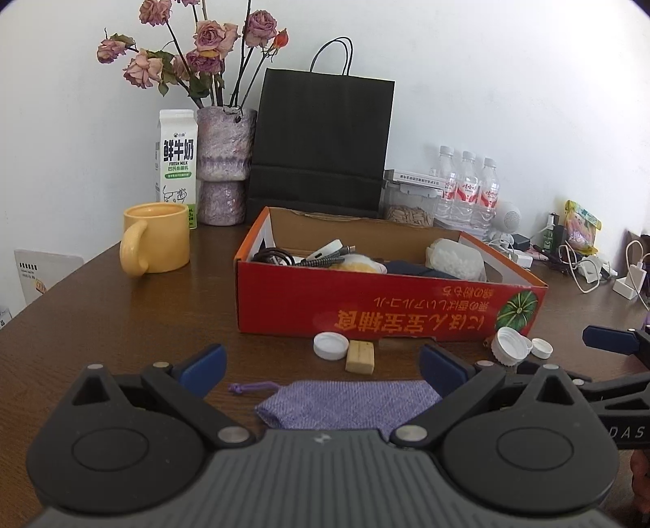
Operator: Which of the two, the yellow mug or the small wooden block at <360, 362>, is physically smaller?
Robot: the small wooden block
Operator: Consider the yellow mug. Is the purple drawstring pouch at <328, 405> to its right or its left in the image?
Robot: right
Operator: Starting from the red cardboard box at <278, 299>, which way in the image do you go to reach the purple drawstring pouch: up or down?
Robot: down
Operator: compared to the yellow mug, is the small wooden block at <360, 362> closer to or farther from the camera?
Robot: closer
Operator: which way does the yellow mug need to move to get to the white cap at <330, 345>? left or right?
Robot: right
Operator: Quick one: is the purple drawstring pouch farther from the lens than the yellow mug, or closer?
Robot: closer
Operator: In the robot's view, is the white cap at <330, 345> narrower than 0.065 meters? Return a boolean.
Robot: true
